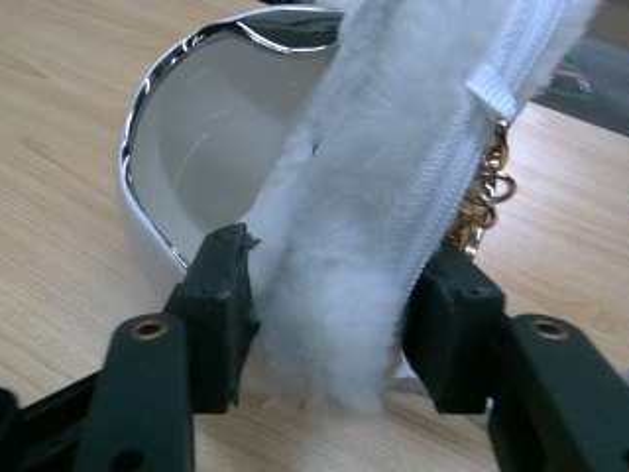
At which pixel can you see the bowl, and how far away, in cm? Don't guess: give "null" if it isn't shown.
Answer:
x=168, y=168, 13.7 cm
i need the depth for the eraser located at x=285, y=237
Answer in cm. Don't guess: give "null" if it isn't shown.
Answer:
null
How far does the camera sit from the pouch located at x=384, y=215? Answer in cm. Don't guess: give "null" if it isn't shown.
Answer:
~8.0 cm
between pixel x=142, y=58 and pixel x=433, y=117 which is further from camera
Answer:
pixel x=142, y=58
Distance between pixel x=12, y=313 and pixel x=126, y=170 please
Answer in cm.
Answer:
~11.3 cm
